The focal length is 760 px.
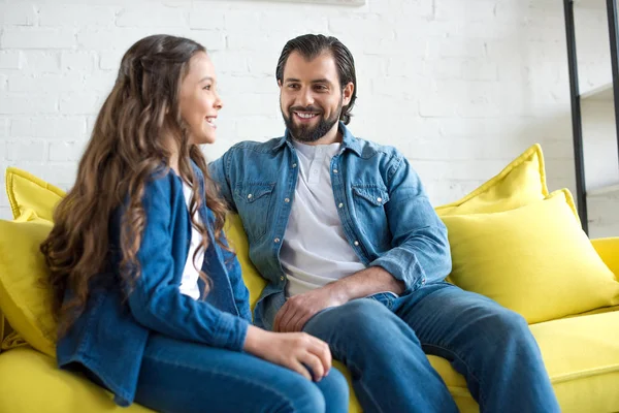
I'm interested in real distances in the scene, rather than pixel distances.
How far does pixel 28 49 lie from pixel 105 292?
148 cm

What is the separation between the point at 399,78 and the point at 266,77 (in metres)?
0.51

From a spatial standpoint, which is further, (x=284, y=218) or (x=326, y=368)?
(x=284, y=218)

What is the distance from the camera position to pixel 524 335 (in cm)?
153

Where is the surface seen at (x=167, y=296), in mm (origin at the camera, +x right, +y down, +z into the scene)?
(-236, 150, 1259)

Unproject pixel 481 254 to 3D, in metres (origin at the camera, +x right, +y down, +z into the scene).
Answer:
(0.46, 0.13, 2.04)

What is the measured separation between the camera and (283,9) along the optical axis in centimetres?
273

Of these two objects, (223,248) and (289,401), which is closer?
(289,401)

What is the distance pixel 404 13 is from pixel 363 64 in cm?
26

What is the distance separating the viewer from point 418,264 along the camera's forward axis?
1.84 metres

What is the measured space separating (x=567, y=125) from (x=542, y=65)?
26 centimetres

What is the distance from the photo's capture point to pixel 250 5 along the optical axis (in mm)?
2695

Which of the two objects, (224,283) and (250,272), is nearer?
(224,283)

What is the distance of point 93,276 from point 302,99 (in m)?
0.97

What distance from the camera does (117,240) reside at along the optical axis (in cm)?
132

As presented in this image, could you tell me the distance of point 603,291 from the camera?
2.04 metres

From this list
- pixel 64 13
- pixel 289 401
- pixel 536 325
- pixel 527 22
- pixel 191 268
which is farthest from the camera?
pixel 527 22

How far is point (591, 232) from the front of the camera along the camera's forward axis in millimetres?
3064

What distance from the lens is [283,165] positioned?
2049 mm

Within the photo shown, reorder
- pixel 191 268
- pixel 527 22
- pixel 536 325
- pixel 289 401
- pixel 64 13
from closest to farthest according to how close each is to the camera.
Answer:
pixel 289 401, pixel 191 268, pixel 536 325, pixel 64 13, pixel 527 22

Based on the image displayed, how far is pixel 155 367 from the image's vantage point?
1269 mm

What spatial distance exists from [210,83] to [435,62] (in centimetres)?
155

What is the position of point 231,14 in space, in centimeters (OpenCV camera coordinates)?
(-28, -68, 268)
